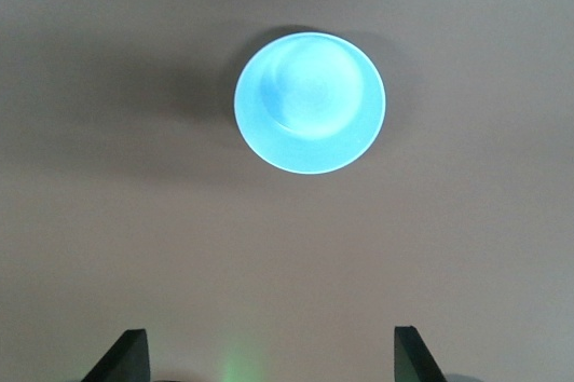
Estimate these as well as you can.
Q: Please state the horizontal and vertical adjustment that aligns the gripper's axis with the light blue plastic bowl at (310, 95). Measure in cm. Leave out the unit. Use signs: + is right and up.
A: [2.2, 11.3]
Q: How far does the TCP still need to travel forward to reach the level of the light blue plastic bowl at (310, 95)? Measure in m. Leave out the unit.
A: 0.222
